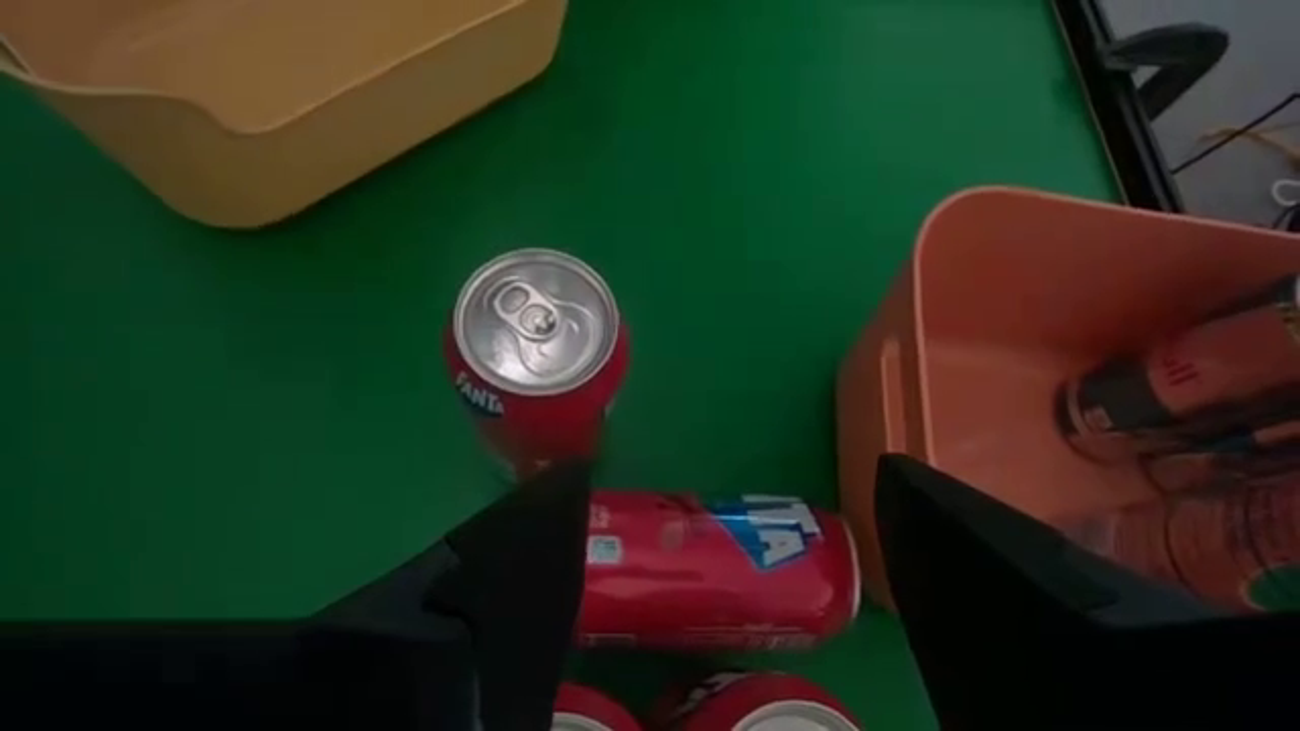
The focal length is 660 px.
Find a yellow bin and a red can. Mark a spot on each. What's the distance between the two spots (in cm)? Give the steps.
Yellow bin: pixel (250, 100), depth: about 37.5 cm
Red can: pixel (724, 575), depth: about 25.9 cm
Difference in the image plane: about 35.1 cm
Depth difference = 37.5 - 25.9 = 11.6 cm
Total distance = sqrt(difference in the image plane^2 + depth difference^2) = sqrt(35.1^2 + 11.6^2) = 37.0 cm
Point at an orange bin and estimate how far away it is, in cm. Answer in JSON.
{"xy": [1049, 281], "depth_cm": 32.6}
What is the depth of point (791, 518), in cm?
27.5
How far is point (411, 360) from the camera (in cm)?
33.4
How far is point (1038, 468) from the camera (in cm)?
36.4
